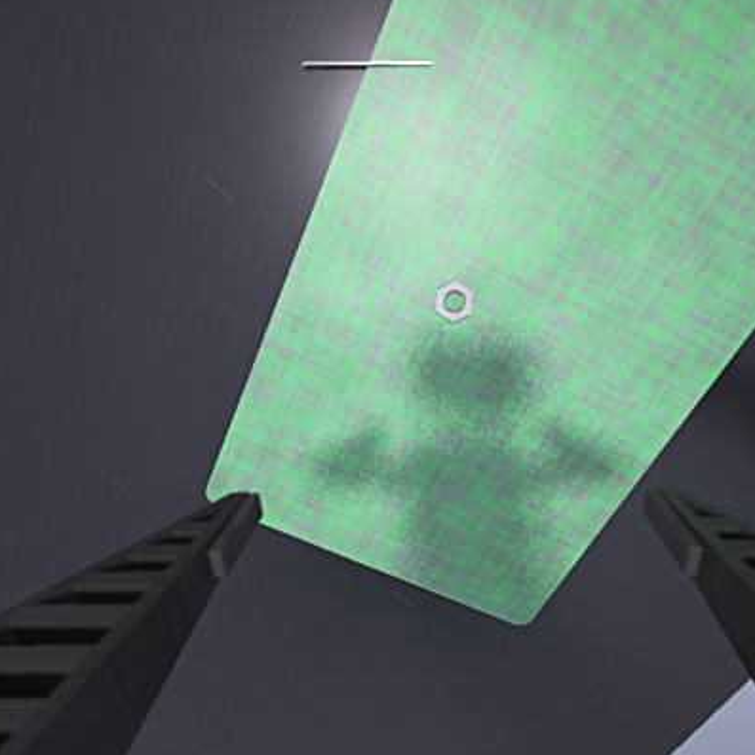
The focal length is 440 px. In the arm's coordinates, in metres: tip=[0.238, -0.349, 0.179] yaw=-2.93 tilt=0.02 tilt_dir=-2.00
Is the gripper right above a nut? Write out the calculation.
Nut: at (463, 309)
Where the gripper would land: (442, 312)
Offset right in the image ≈ 0.015 m
Offset up in the image ≈ 0.004 m
Image right, in the arm's axes = (cos(yaw), sin(yaw)) = (cos(-2.93), sin(-2.93)) = (-0.978, -0.210)
Image up, in the arm's axes = (-sin(yaw), cos(yaw)) = (0.210, -0.978)
Move = offset right · image right + offset up · image up = 0.015 · (-0.978, -0.210) + 0.004 · (0.210, -0.978) = (-0.014, -0.007) m
Target = tip + move = (0.238, -0.349) + (-0.014, -0.007) = (0.224, -0.356) m
Length of the move = √((-0.014)² + (-0.007)²) = 0.016 m
Lined up (within 0.02 m)? 0.016 < 0.02, so yes
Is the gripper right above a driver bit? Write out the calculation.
Driver bit: at (367, 63)
Where the gripper would land: (442, 312)
Offset right in the image ≈ -0.043 m
Offset up in the image ≈ 0.158 m
Image right, in the arm's axes = (cos(yaw), sin(yaw)) = (cos(-2.93), sin(-2.93)) = (-0.978, -0.210)
Image up, in the arm's axes = (-sin(yaw), cos(yaw)) = (0.210, -0.978)
Move = offset right · image right + offset up · image up = -0.043 · (-0.978, -0.210) + 0.158 · (0.210, -0.978) = (0.075, -0.145) m
Target = tip + move = (0.238, -0.349) + (0.075, -0.145) = (0.313, -0.494) m
Length of the move = √(0.075² + (-0.145)²) = 0.163 m
Lined up (within 0.02 m)? 0.163 ≥ 0.02, so no
